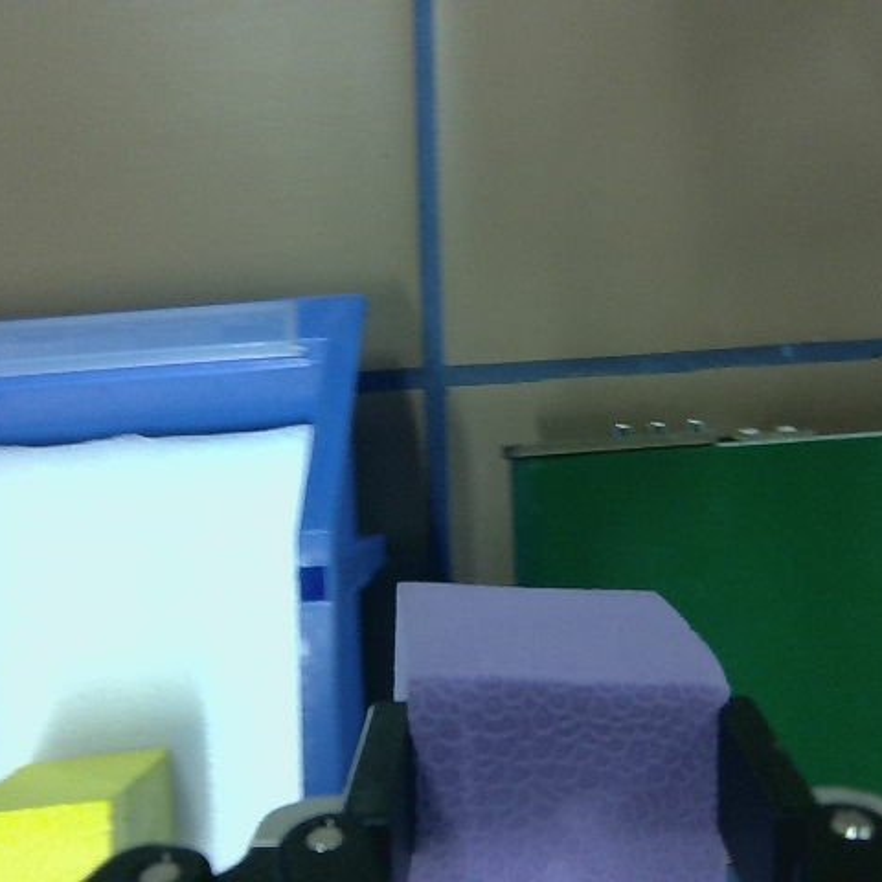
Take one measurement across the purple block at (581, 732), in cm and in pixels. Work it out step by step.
Physical size ≈ 5.0 cm
Edges: (412, 732), (715, 732)
Apparent size = 715 - 412 = 303 px
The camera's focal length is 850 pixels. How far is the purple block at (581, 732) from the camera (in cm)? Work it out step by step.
Distance from the camera = focal length × physical size / apparent size = 850 × 5.0 / 303 = 14.0 cm
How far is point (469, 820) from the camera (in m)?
0.139
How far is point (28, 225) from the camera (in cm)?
39.6
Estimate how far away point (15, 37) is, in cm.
39.9
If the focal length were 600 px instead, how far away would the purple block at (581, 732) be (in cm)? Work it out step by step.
Distance from the camera = focal length × physical size / apparent size = 600 × 5.0 / 303 = 9.9 cm
